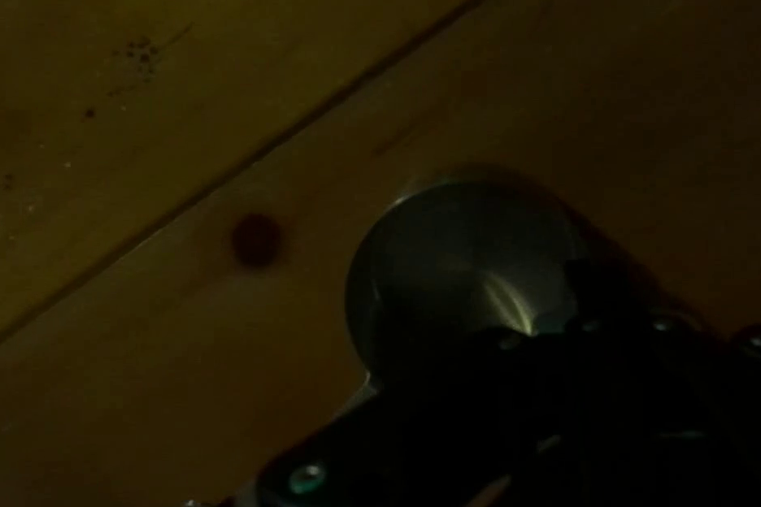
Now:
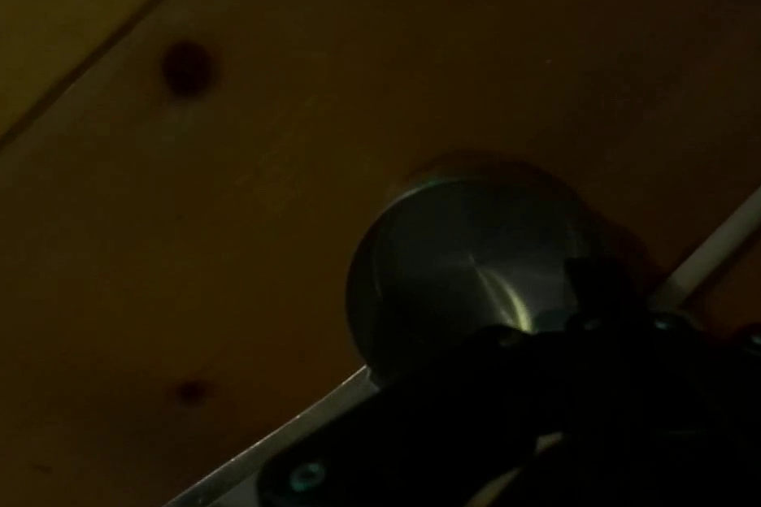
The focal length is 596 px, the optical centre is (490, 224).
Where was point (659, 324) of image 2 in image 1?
on the gripper
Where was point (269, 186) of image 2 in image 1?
[320, 367]
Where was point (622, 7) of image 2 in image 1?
out of view
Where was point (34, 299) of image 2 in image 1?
[80, 434]
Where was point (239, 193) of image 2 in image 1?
[288, 370]
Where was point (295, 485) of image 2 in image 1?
on the gripper
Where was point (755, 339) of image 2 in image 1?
on the gripper
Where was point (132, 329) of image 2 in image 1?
[165, 478]
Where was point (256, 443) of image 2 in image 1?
out of view
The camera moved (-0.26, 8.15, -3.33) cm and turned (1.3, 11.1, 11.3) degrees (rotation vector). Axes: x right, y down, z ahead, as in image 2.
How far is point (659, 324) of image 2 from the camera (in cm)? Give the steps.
Match in image 1: it moves with the camera, so can't triangulate
Depth by eye ≈ 12.9 cm
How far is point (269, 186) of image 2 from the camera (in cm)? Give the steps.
Match in image 1: (320, 367)
Lens distortion: small
With the camera's turn undone = (320, 367) rotated by (-1.3, -11.1, -11.3) degrees = (222, 438)
Shift in y = 438 − 186 = 252 px
Pixels from centre = 438 − 224 = 214 px
Depth = (focal length × move down − pixels from centre × move ahead) / shift = (596 × 8.15 − 214 × (-3.33)) / 252 = (4857.4 − (-712.62)) / 252 = 5570.02 / 252 = 22.1 cm
